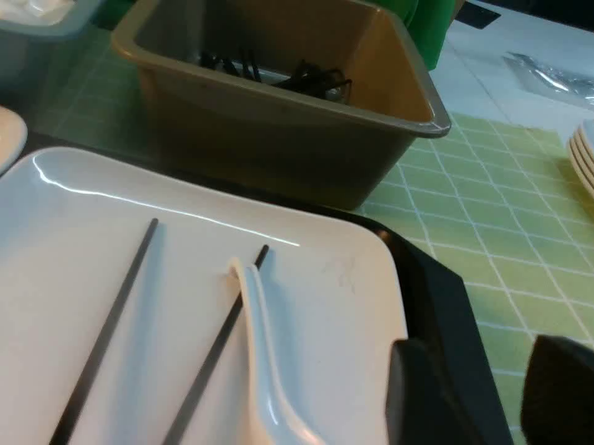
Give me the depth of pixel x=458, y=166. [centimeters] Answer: 54.3 centimeters.
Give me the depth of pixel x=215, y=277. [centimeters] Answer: 32.2 centimeters.
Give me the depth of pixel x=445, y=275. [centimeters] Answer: 34.3 centimeters.
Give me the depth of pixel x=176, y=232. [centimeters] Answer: 34.4 centimeters.
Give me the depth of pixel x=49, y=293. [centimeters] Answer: 28.3 centimeters.
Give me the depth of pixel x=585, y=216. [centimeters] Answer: 52.1 centimeters.
